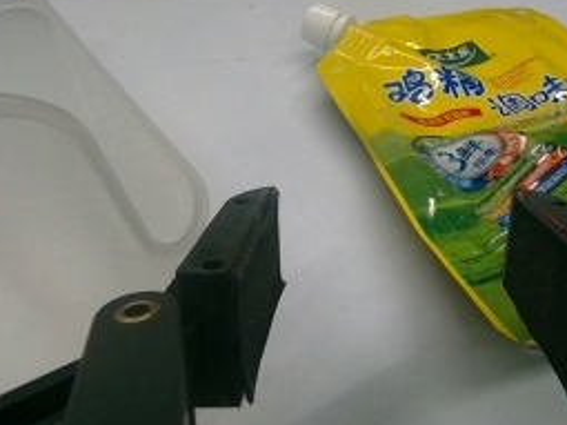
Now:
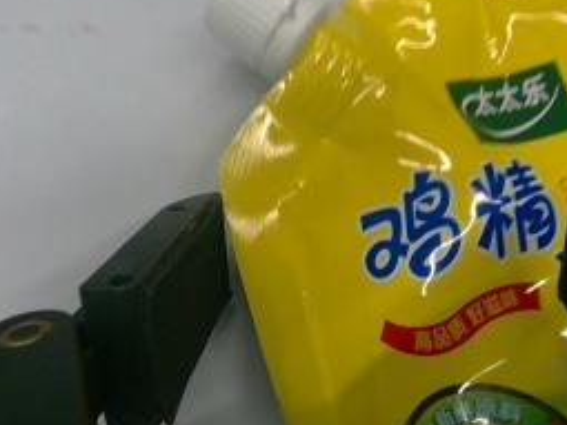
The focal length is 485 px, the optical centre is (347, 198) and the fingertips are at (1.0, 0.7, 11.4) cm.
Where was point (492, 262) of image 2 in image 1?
[452, 99]
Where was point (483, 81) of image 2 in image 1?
[436, 50]
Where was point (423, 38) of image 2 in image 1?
[403, 35]
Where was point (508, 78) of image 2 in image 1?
[449, 49]
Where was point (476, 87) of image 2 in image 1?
[433, 52]
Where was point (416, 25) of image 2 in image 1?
[399, 32]
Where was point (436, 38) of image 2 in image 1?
[409, 36]
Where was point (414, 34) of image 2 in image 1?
[398, 34]
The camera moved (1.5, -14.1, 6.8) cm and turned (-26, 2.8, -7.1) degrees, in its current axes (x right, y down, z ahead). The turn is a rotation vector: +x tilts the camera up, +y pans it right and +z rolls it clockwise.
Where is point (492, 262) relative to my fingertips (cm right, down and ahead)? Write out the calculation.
Match in image 1: (452, 99)
Lens distortion: small
With the camera's turn undone = (452, 99) rotated by (26, -2.8, 7.1) degrees = (477, -154)
Shift in y = -154 - 262 = -416 px
Pixels from centre = -154 - 198 = -352 px
Depth = (focal length × move down - pixels from centre × move ahead) / shift = (485 × (-14.1) - (-352) × 6.8) / (-416) = (-6838.5 - (-2393.6)) / (-416) = -4444.9 / (-416) = 10.7 cm
Right of the camera = (x - centre x) × depth / focal length = (492 - 347) × 10.7 / 485 = 3.2 cm
Down from the camera = (y - centre y) × depth / focal length = (262 - 198) × 10.7 / 485 = 1.4 cm
From the fingertips = (right, down, depth) - fingertips = (3.2, 1.4, 10.7) - (1.0, 0.7, 11.4) = (2.2, 0.7, -0.7) cm
If I closed now, would that point be between the fingertips? maybe
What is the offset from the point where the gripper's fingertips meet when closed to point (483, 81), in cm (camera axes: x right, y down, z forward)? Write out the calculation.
Match in image 1: (436, 50)
Lens distortion: small
With the camera's turn undone = (436, 50) rotated by (26, -2.8, 7.1) degrees = (473, -233)
Shift in y = -233 - 81 = -314 px
Pixels from centre = -233 - 198 = -431 px
Depth = (focal length × move down - pixels from centre × move ahead) / shift = (485 × (-14.1) - (-431) × 6.8) / (-314) = (-6838.5 - (-2930.8)) / (-314) = -3907.7 / (-314) = 12.4 cm
Right of the camera = (x - centre x) × depth / focal length = (483 - 347) × 12.4 / 485 = 3.5 cm
Down from the camera = (y - centre y) × depth / focal length = (81 - 198) × 12.4 / 485 = -3.0 cm
From the fingertips = (right, down, depth) - fingertips = (3.5, -3.0, 12.4) - (1.0, 0.7, 11.4) = (2.5, -3.7, 1.0) cm
If I closed now, would that point be between the fingertips? no
